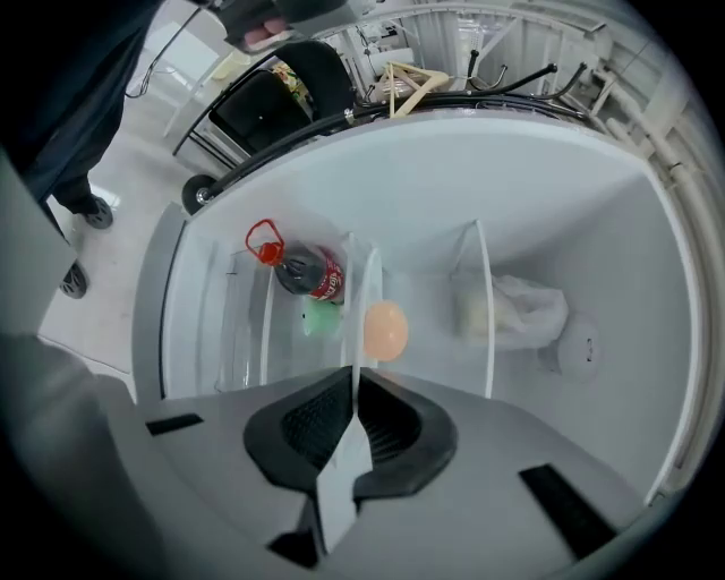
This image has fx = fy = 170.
Prompt: From the camera, how far is the white bag at (517, 310) in inches?
Response: The estimated depth of the white bag at (517, 310) from the camera is 10.0 inches.

Prompt: Point (511, 247) and point (343, 212): which is further from the camera?
Response: Between point (511, 247) and point (343, 212), the greater distance from the camera belongs to point (511, 247).

Prompt: I'm trying to tell which is farther from the camera, point (339, 392) or point (370, 167).
Response: Between point (339, 392) and point (370, 167), the object deeper in the scene is point (370, 167).

Prompt: how far away is the white bag at (517, 310) from point (511, 359)
In inches, please.
Response: The vector from point (511, 359) to the white bag at (517, 310) has a length of 8.3 inches.

Prompt: Under 16 inches from the camera, point (252, 341)?
Response: Yes

Prompt: What's the distance to point (511, 359) from the camera position in inches?
Response: The distance from the camera to point (511, 359) is 13.9 inches.

